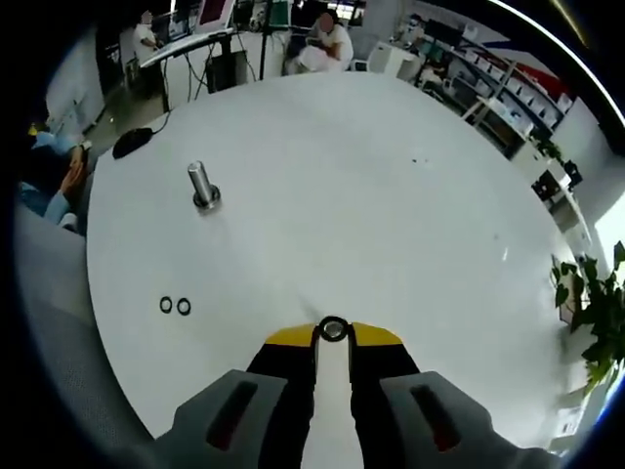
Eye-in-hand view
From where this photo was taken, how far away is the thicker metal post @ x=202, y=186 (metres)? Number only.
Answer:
0.194
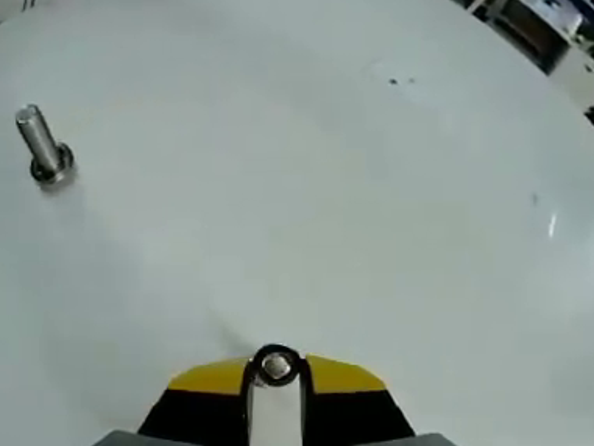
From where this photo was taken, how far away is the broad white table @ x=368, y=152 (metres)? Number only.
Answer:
0.281
